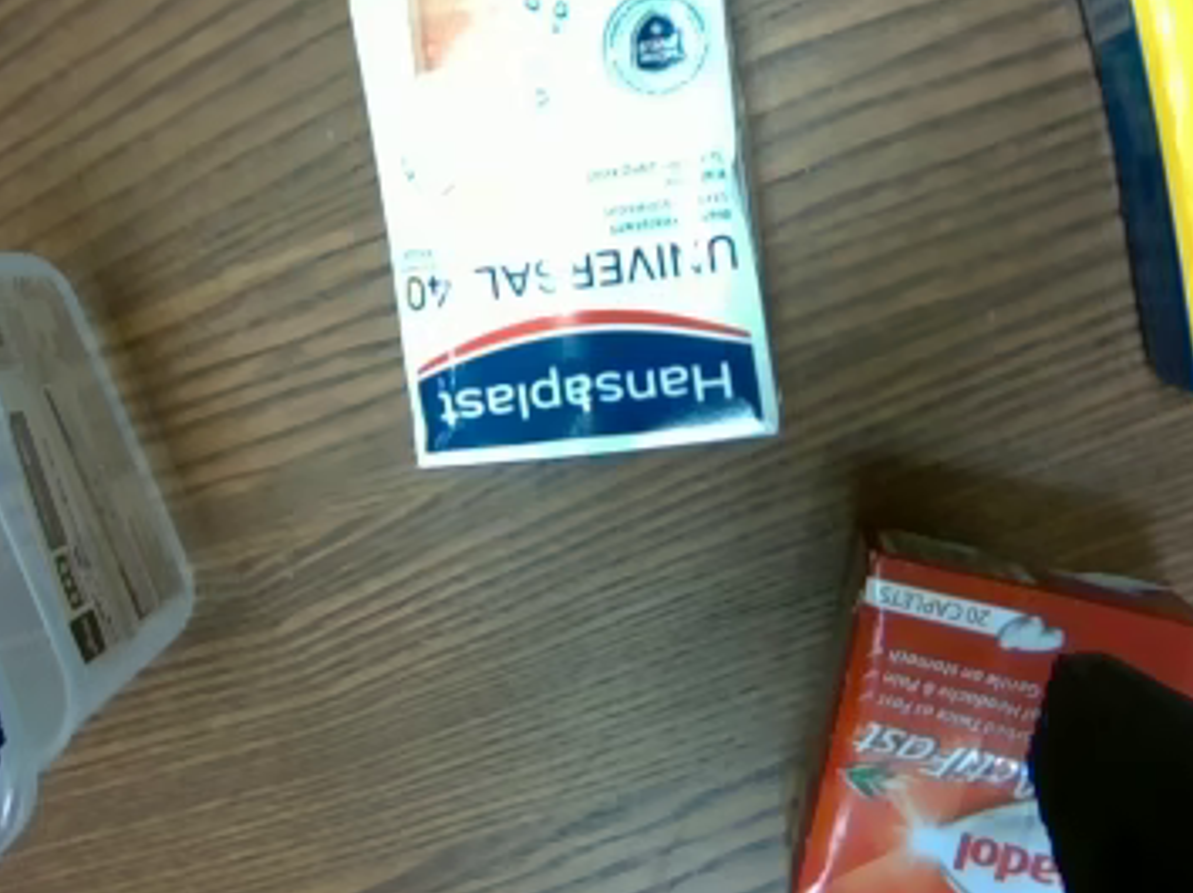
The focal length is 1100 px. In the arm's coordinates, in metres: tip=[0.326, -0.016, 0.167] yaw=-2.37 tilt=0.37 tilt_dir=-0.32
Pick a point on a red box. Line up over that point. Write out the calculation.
Red box: pixel (925, 850)
Going straight down, the gripper lands at: (619, 413)
Error right in the picture ~ 0.067 m
Error up in the picture ~ -0.095 m
Picture right, in the arm's axes = (cos(yaw), sin(yaw)) = (cos(-2.37), sin(-2.37)) = (-0.717, -0.697)
Picture up, in the arm's axes = (-sin(yaw), cos(yaw)) = (0.697, -0.717)
Move = error right * picture right + error up * picture up = 0.067 * (-0.717, -0.697) + (-0.095) * (0.697, -0.717) = (-0.114, 0.021) m
New position = tip + move = (0.326, -0.016) + (-0.114, 0.021) = (0.212, 0.005) m
Distance to move = sqrt((-0.114)**2 + 0.021**2) = 0.116 m
Lined up already (within 0.02 m)? 0.116 >= 0.02, so no
